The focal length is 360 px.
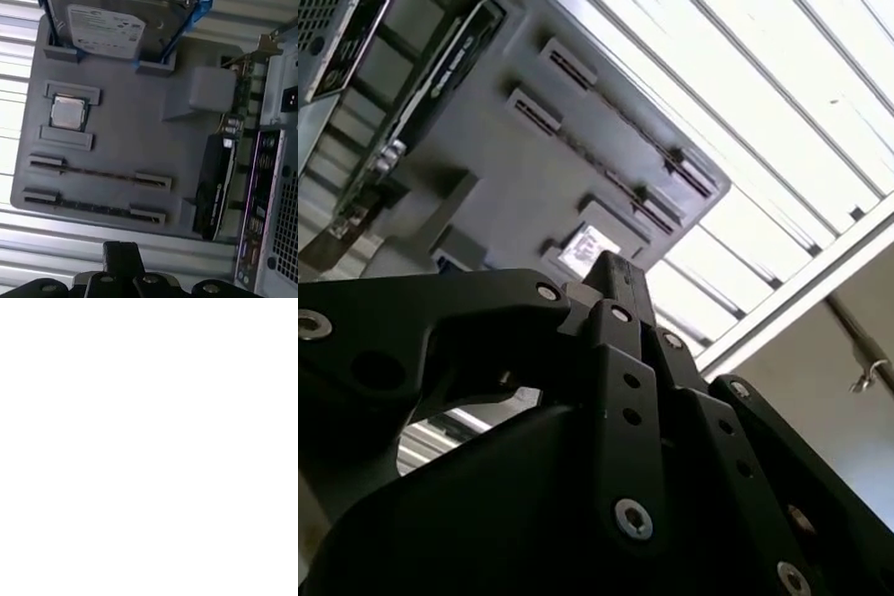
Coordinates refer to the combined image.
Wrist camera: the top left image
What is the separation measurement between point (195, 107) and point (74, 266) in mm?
230

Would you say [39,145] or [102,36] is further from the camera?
[39,145]

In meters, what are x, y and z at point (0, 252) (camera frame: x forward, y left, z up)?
(0.362, 0.158, -0.111)

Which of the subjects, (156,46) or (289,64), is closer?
(156,46)

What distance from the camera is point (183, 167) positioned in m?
0.383

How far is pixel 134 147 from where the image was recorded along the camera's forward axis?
1.228 feet

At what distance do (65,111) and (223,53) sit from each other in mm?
178

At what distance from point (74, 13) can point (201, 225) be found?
212 mm

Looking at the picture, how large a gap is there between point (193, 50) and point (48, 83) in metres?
0.155

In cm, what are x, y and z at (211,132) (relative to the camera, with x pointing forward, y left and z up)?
(38.6, -6.4, 1.8)

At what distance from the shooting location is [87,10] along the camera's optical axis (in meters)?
0.249

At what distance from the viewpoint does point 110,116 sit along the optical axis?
0.369m

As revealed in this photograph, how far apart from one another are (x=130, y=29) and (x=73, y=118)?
119 mm

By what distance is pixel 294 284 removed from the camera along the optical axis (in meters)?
0.298

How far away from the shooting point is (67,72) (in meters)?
0.361

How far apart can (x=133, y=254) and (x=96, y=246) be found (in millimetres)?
249

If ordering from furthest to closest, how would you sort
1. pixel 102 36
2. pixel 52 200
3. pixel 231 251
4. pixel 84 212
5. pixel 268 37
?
pixel 231 251 > pixel 84 212 > pixel 52 200 > pixel 102 36 > pixel 268 37

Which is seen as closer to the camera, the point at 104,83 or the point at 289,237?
the point at 289,237

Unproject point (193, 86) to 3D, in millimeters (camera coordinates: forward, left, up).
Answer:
(244, -29, 42)

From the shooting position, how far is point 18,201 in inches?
14.03

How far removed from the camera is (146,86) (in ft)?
1.229

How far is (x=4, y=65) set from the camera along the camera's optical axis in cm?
35.7

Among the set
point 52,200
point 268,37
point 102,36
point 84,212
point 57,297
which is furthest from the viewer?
point 84,212
